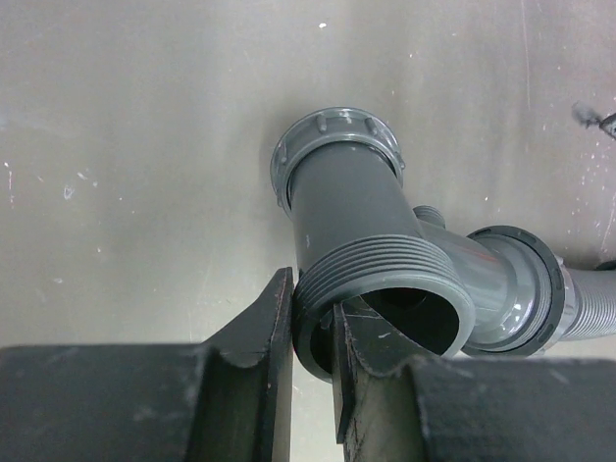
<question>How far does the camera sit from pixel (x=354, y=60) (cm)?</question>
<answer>23.4</answer>
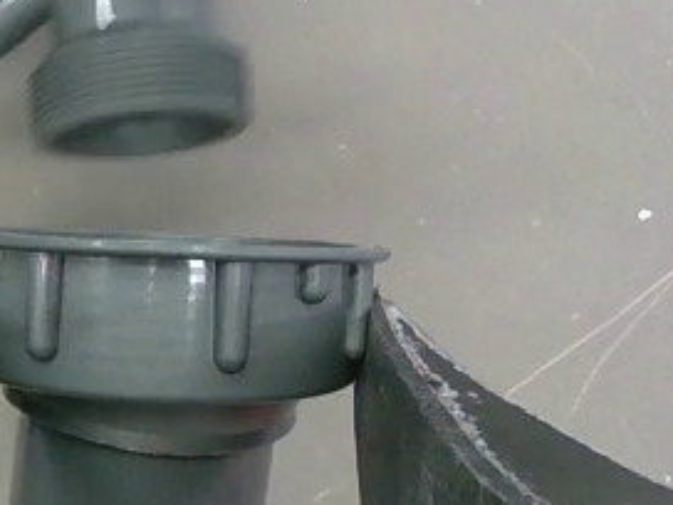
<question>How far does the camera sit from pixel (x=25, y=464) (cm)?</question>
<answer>13.5</answer>
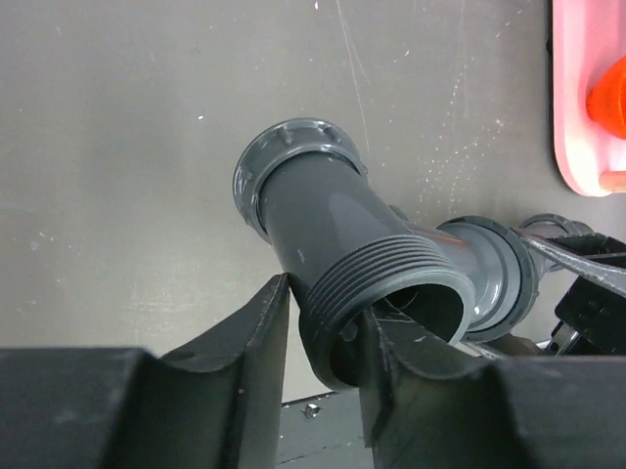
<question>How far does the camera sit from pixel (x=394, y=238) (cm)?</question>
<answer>11.8</answer>
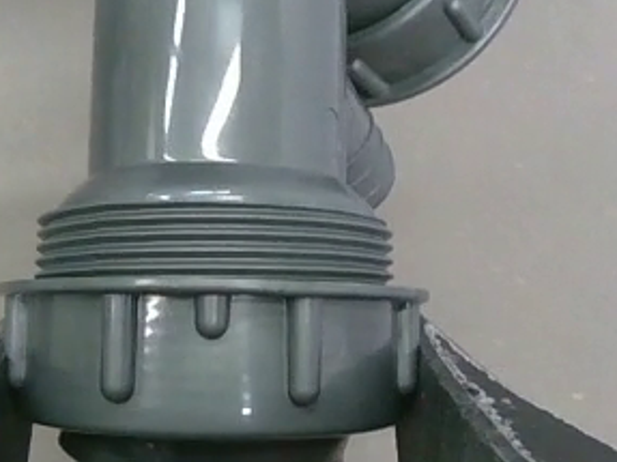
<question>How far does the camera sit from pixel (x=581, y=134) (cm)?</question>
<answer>37.9</answer>
